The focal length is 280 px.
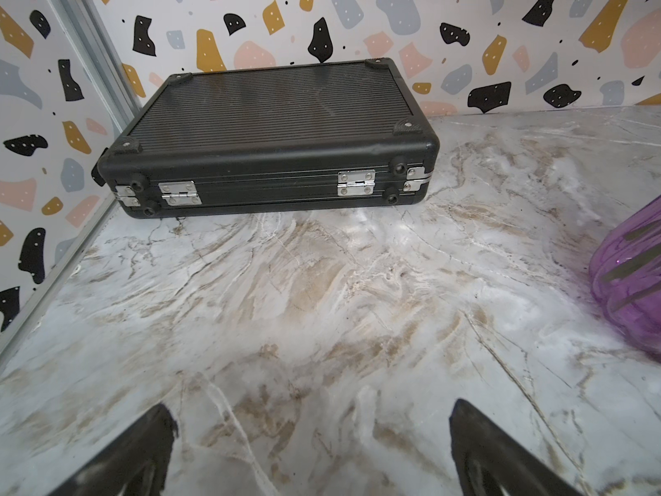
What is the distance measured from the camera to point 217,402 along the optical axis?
0.165 m

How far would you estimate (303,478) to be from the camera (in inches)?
5.54

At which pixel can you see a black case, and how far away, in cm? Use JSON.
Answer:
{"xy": [262, 137], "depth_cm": 25.2}

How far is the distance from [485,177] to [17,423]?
0.429 metres

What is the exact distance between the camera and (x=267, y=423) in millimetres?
158

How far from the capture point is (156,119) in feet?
0.966

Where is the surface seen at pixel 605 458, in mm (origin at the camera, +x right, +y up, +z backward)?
(140, -101, -149)

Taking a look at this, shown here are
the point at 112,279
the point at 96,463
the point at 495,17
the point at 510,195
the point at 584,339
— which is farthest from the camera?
the point at 495,17

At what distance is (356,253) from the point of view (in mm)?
243

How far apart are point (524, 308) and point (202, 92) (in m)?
0.396

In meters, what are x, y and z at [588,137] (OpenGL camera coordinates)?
(0.307, 0.124, -0.360)

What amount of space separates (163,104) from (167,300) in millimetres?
237

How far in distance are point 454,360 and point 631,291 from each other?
0.354 ft

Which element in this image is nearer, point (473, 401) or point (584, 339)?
point (473, 401)

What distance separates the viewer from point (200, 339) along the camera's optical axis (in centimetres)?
19.2

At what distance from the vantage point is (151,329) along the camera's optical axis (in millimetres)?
198

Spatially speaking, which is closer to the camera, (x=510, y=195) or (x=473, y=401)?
(x=473, y=401)

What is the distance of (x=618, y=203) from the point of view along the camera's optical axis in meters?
0.279
